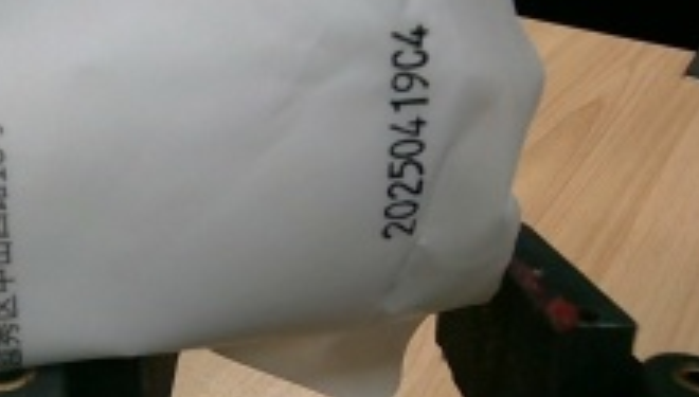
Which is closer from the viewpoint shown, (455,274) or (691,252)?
(455,274)

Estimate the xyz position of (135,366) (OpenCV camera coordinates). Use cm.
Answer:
(-2.1, 1.7, 6.5)

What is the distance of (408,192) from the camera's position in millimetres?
64

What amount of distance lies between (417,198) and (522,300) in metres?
0.022

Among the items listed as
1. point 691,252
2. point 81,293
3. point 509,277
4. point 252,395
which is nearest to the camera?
point 81,293

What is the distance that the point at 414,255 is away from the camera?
0.215 feet

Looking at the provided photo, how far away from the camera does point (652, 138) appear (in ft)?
1.045

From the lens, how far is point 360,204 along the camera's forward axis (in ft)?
0.203

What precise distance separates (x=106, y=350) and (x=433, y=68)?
0.127 ft

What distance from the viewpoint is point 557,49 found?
39.5 centimetres

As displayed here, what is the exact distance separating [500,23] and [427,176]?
0.016m

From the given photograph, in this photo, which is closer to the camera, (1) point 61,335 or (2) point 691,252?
(1) point 61,335

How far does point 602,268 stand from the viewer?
0.245 metres

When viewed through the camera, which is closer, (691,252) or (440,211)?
(440,211)

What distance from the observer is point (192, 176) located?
57 millimetres

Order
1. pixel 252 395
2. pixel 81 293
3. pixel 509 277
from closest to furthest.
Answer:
pixel 81 293, pixel 509 277, pixel 252 395

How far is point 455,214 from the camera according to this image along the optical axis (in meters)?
0.067

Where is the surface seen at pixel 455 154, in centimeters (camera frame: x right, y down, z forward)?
(0.9, -0.4, 6.6)

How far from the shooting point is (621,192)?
284 millimetres

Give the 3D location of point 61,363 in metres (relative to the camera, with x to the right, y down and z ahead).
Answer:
(-0.027, 0.016, 0.062)

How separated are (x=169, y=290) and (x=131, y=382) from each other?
13 millimetres

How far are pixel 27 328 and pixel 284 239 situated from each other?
24 mm
